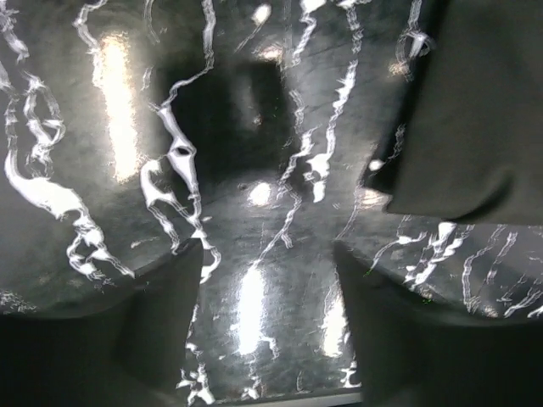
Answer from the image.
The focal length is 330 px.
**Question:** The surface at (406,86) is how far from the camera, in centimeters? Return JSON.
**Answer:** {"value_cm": 15.5}

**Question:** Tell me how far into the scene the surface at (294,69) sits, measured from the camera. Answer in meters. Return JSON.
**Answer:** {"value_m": 0.142}

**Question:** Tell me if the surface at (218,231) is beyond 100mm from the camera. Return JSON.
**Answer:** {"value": true}

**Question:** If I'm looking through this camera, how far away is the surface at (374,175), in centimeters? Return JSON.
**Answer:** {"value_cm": 17.6}

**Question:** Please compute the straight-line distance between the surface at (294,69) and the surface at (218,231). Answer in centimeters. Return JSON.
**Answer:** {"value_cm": 8.8}

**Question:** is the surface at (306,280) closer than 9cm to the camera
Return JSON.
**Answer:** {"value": false}

